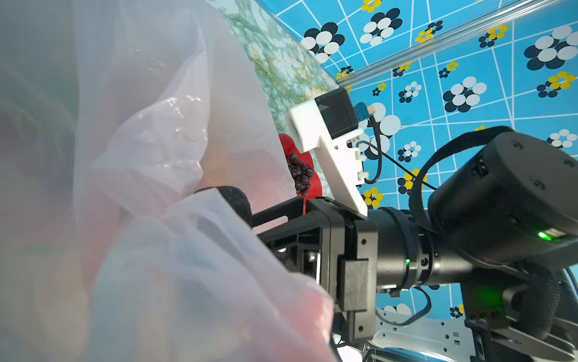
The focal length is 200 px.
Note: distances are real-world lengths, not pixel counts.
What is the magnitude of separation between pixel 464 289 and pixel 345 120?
153 millimetres

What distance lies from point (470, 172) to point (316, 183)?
1.355 feet

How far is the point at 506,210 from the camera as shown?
0.337 feet

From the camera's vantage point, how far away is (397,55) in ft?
2.583

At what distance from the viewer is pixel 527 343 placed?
133 millimetres

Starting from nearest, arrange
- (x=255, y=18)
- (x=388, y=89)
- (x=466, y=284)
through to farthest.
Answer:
(x=466, y=284)
(x=255, y=18)
(x=388, y=89)

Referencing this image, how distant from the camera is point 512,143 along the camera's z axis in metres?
0.114

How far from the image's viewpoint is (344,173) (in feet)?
0.474

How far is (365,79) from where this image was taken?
2.884 feet

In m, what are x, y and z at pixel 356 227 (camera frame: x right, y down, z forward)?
(0.037, 0.033, 0.125)

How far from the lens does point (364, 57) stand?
79.7 centimetres

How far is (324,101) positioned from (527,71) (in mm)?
838

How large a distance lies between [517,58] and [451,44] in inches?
7.36

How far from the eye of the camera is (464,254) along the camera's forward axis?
130 mm

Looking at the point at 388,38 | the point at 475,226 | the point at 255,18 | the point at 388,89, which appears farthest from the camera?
the point at 388,89

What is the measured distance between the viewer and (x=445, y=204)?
0.138m

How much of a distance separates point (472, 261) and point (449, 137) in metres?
0.721

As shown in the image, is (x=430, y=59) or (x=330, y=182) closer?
(x=330, y=182)

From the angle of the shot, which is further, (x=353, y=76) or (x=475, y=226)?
(x=353, y=76)

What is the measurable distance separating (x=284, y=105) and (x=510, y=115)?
26.87 inches

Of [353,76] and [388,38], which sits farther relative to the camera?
[353,76]

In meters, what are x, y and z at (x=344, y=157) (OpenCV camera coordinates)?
(0.034, -0.009, 0.145)

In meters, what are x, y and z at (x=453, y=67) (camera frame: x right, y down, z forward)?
(0.543, -0.339, 0.707)
